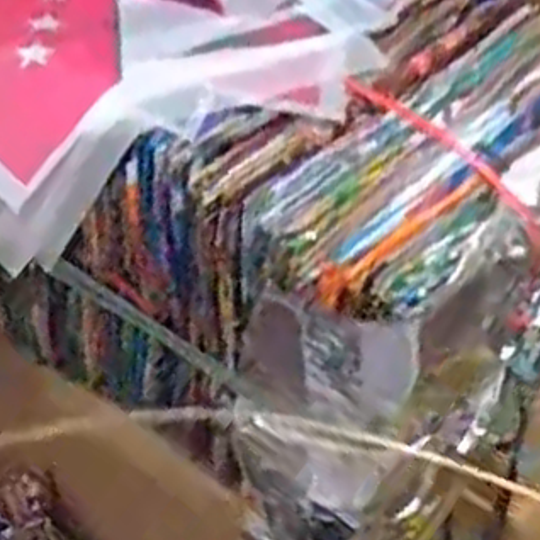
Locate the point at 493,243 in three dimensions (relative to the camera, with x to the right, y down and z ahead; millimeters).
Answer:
(159, -18, 798)

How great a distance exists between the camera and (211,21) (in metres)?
0.910

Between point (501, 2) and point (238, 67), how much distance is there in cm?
24.6

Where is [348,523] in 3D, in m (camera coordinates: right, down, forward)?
(0.067, 0.214, 0.910)

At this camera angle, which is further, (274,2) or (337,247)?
(274,2)

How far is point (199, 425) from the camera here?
0.998 m

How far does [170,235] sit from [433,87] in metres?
0.237

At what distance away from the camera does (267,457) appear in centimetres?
95.9

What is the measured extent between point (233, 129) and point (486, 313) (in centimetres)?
22.9

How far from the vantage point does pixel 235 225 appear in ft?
2.563

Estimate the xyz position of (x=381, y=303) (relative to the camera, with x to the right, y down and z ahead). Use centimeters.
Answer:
(7.5, 2.3, 74.4)

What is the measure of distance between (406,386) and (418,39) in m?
0.304

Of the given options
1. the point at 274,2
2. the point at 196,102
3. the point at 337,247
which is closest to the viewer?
the point at 337,247

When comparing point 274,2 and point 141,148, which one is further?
point 274,2

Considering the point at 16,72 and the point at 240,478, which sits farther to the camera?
the point at 240,478

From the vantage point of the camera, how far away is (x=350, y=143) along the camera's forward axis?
2.723 ft

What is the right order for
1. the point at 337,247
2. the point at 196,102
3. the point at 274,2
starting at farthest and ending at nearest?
1. the point at 274,2
2. the point at 196,102
3. the point at 337,247

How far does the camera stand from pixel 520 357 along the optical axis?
94.3 cm

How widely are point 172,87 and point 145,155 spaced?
65mm

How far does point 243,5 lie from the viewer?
3.065ft

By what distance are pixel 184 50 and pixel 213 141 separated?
10.6 cm

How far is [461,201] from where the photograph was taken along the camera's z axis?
2.685 ft

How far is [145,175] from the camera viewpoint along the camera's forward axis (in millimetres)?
824
